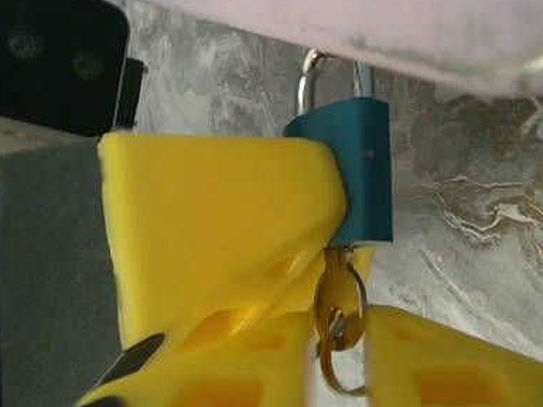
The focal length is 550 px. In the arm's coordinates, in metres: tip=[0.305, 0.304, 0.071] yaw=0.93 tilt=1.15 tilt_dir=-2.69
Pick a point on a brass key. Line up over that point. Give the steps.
Brass key: pixel (337, 298)
Going straight down, the gripper lands at: (339, 335)
Offset right in the image ≈ -0.005 m
Offset up in the image ≈ 0.004 m
Image right, in the arm's axes = (cos(yaw), sin(yaw)) = (cos(0.93), sin(0.93)) = (0.598, 0.802)
Image up, in the arm's axes = (-sin(yaw), cos(yaw)) = (-0.802, 0.598)
Move = offset right * image right + offset up * image up = -0.005 * (0.598, 0.802) + 0.004 * (-0.802, 0.598) = (-0.006, -0.002) m
Goal = tip + move = (0.305, 0.304) + (-0.006, -0.002) = (0.299, 0.302) m
Length of the move = sqrt((-0.006)^2 + (-0.002)^2) = 0.006 m
Lined up before the move (within 0.02 m)? 0.006 < 0.02, so yes
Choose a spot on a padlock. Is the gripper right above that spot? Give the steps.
Padlock: pixel (355, 170)
Going straight down, the gripper lands at: (339, 335)
Offset right in the image ≈ 0.000 m
Offset up in the image ≈ 0.028 m
Image right, in the arm's axes = (cos(yaw), sin(yaw)) = (cos(0.93), sin(0.93)) = (0.598, 0.802)
Image up, in the arm's axes = (-sin(yaw), cos(yaw)) = (-0.802, 0.598)
Move = offset right * image right + offset up * image up = 0.000 * (0.598, 0.802) + 0.028 * (-0.802, 0.598) = (-0.022, 0.017) m
Goal = tip + move = (0.305, 0.304) + (-0.022, 0.017) = (0.283, 0.321) m
Length of the move = sqrt((-0.022)^2 + 0.017^2) = 0.028 m
Lined up (within 0.02 m)? 0.028 >= 0.02, so no
